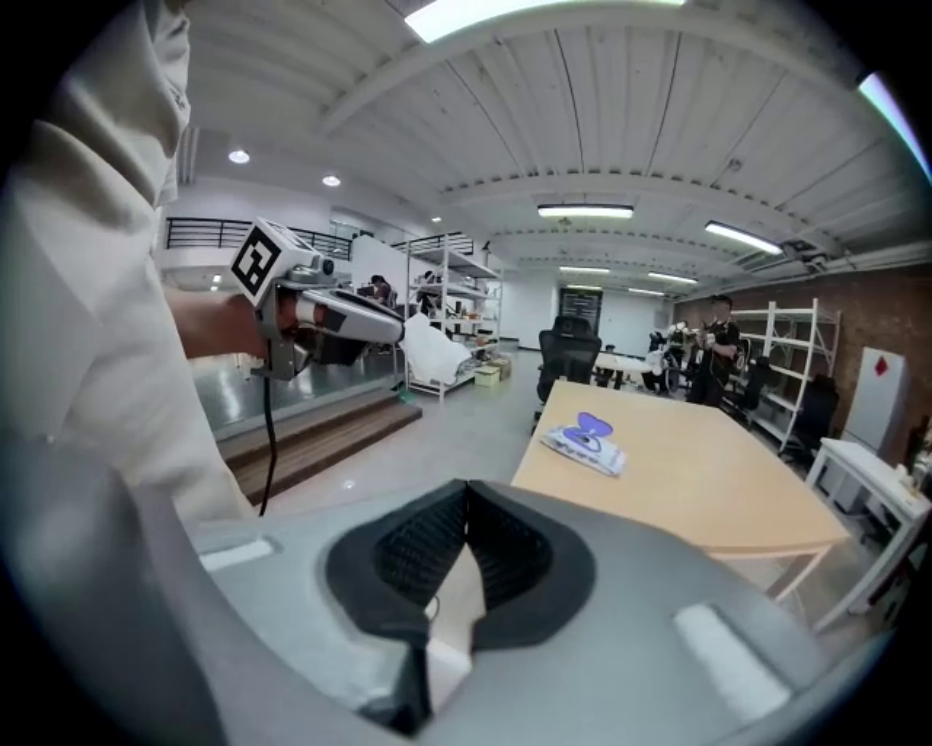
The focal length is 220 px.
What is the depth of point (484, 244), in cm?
447.9
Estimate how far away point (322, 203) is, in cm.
573.4
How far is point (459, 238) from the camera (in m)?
6.966
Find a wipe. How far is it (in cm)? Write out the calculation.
Pixel: (434, 351)
Edges: (412, 374), (443, 334)
Size in the image = sqrt((443 - 412)^2 + (374 - 334)^2) = 51 px
True size ≈ 4.9 cm
Distance from the camera = focal length * true size / size in the image = 220 * 4.9 / 51 = 21.1 cm
